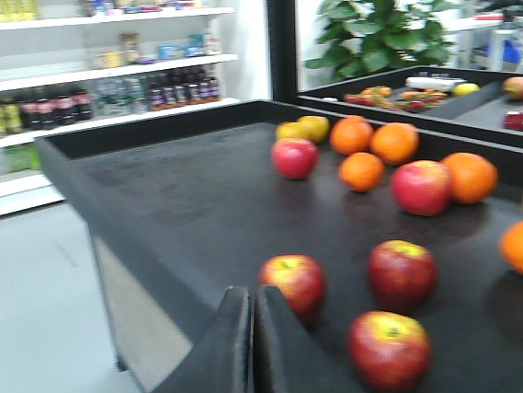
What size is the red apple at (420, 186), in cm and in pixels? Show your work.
True size ~ 9.3 cm
Opposite edges: (420, 160), (420, 214)
Size in pixels = 214 - 160 = 54 px
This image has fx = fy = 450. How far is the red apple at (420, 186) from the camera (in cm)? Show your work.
Distance from the camera = focal length * true size / size in pixels = 450 * 9.3 / 54 = 77.5 cm
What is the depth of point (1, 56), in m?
2.679
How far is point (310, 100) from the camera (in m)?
1.456
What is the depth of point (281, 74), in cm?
144.7
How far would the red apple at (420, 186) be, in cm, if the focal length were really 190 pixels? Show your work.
Distance from the camera = focal length * true size / size in pixels = 190 * 9.3 / 54 = 32.7 cm
